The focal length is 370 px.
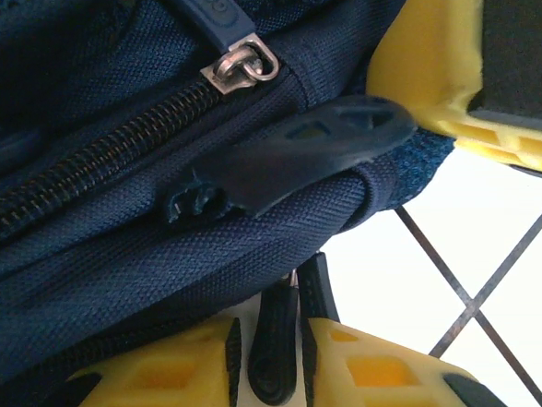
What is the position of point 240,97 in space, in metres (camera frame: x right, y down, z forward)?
(-0.006, -0.021, 0.074)

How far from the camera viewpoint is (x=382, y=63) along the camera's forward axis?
0.265 ft

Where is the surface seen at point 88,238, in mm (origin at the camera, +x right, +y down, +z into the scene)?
(-31, 6, 62)

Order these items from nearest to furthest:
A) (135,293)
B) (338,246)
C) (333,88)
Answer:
(135,293)
(333,88)
(338,246)

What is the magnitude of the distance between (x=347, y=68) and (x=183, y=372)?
2.88 inches

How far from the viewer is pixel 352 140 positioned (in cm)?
6.3

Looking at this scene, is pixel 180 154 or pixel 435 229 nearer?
pixel 180 154

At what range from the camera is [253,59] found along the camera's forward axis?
0.242ft

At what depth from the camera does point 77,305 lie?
0.190 feet

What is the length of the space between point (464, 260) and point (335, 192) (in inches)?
3.26

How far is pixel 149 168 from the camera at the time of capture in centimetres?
6.5

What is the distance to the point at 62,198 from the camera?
6.0 cm

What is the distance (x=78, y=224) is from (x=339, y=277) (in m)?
0.075

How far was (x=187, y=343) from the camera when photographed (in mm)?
75

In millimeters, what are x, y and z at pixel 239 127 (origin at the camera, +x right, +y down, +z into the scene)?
(-6, -15, 71)

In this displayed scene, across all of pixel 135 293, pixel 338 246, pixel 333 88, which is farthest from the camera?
pixel 338 246

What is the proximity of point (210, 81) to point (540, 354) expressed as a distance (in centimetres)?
14.1

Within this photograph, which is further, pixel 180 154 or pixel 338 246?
pixel 338 246

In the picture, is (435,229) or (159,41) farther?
(435,229)

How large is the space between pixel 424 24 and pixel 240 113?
0.038 meters

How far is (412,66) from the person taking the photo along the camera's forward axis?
0.070 meters

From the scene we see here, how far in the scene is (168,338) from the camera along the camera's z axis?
77mm

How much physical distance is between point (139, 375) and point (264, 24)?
76 millimetres
